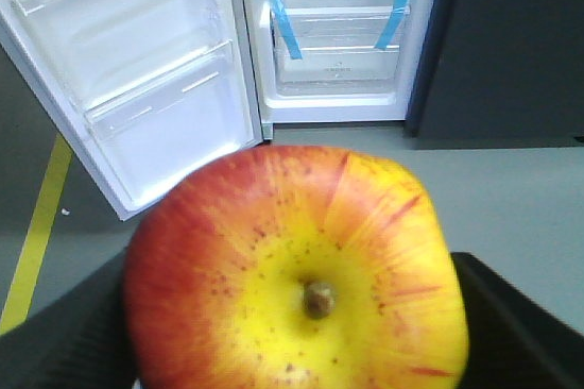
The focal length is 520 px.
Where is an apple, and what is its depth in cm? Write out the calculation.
Position in the image: (293, 298)
Edge pixels: (124, 286), (458, 286)
Span in the image = 458 - 124 = 334 px
True span ~ 6.2 cm
Depth = focal length * true span / span in the image = 520 * 6.2 / 334 = 9.7 cm
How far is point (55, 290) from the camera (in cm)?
113.8
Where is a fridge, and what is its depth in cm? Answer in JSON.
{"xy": [166, 37], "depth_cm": 88.6}
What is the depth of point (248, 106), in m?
1.156
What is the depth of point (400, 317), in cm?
9.4
